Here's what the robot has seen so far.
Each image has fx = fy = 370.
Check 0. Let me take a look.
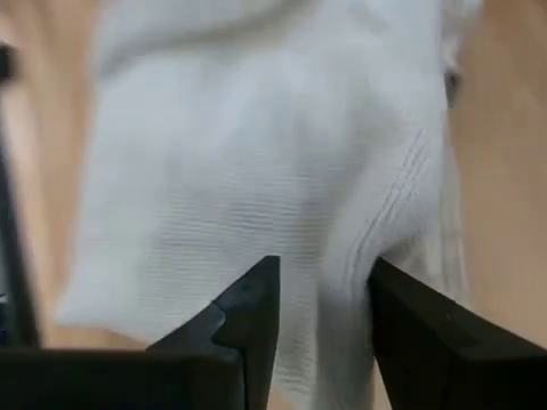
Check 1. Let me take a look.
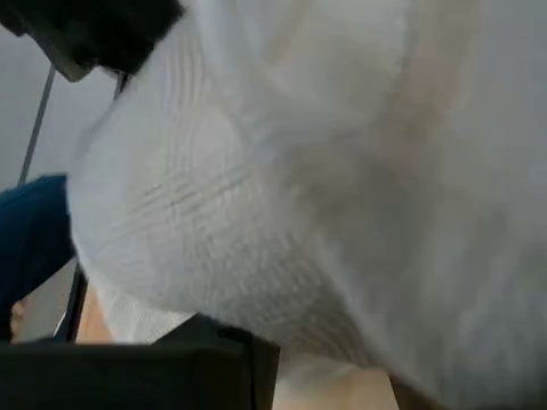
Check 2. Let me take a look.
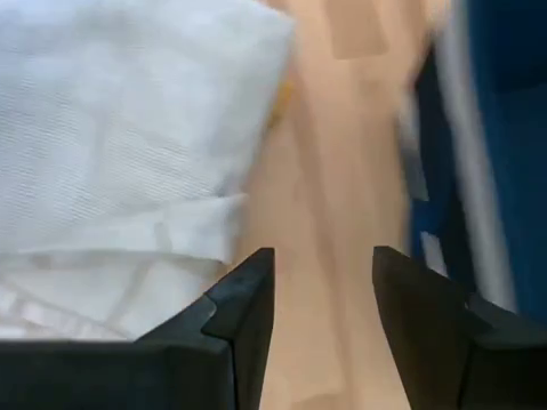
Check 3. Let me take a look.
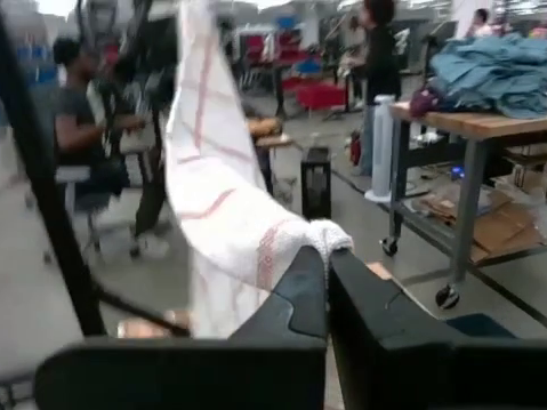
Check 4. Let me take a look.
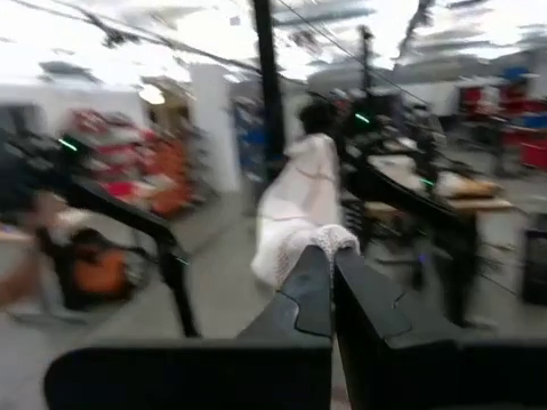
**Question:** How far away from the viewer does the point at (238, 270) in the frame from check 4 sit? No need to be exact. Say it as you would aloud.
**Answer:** three hundred thirty-eight centimetres

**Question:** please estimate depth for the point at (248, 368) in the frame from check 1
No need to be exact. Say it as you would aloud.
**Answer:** six centimetres

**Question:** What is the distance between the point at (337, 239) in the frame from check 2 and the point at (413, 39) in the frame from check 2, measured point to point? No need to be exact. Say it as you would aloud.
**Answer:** seventeen centimetres

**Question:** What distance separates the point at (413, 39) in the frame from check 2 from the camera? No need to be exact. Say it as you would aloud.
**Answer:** twenty-nine centimetres

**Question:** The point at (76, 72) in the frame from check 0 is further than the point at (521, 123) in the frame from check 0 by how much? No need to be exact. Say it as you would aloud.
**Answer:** seven centimetres

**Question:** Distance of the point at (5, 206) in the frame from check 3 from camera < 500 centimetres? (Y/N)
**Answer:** Y

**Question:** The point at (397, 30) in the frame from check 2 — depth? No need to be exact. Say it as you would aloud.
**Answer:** twenty-nine centimetres

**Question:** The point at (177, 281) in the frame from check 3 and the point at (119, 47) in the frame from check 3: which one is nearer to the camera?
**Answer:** the point at (119, 47) in the frame from check 3

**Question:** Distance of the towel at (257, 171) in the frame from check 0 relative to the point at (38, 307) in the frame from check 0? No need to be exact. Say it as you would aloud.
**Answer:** fifteen centimetres

